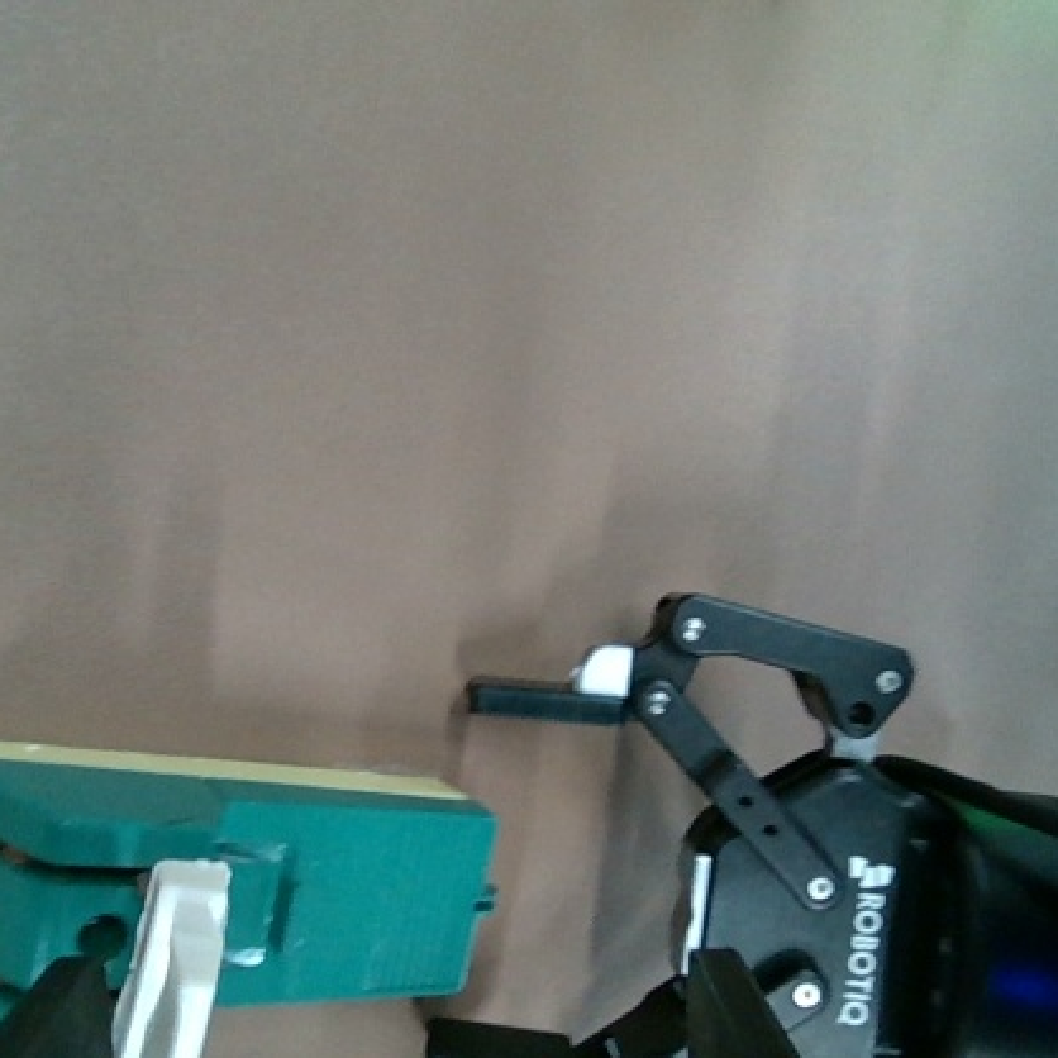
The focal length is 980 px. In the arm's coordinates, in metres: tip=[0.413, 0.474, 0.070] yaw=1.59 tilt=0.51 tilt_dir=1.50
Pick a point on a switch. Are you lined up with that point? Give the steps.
Switch: at (337, 874)
Going straight down, the gripper lands at: (308, 873)
Gap right in the picture: about 0.007 m
Gap up in the picture: about -0.002 m
Picture right, in the arm's axes = (cos(yaw), sin(yaw)) = (cos(1.59), sin(1.59)) = (-0.019, 1.000)
Picture up, in the arm's axes = (-sin(yaw), cos(yaw)) = (-1.000, -0.019)
Move = gap right * picture right + gap up * picture up = 0.007 * (-0.019, 1.000) + (-0.002) * (-1.000, -0.019) = (0.002, 0.007) m
New position = tip + move = (0.413, 0.474) + (0.002, 0.007) = (0.415, 0.481) m
Length of the move = sqrt(0.002^2 + 0.007^2) = 0.007 m
Lined up (within 0.02 m)? 0.007 < 0.02, so yes
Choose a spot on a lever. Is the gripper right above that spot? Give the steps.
Lever: at (170, 995)
Going straight down, the gripper lands at: (308, 873)
Gap right in the picture: about -0.038 m
Gap up in the picture: about 0.006 m (measured in the arm's xy plane; from this camera angle, the point appears below the landing spot)
Picture right, in the arm's axes = (cos(yaw), sin(yaw)) = (cos(1.59), sin(1.59)) = (-0.019, 1.000)
Picture up, in the arm's axes = (-sin(yaw), cos(yaw)) = (-1.000, -0.019)
Move = gap right * picture right + gap up * picture up = -0.038 * (-0.019, 1.000) + 0.006 * (-1.000, -0.019) = (-0.005, -0.038) m
New position = tip + move = (0.413, 0.474) + (-0.005, -0.038) = (0.408, 0.436) m
Length of the move = sqrt((-0.005)^2 + (-0.038)^2) = 0.038 m
Lined up (within 0.02 m)? 0.038 >= 0.02, so no
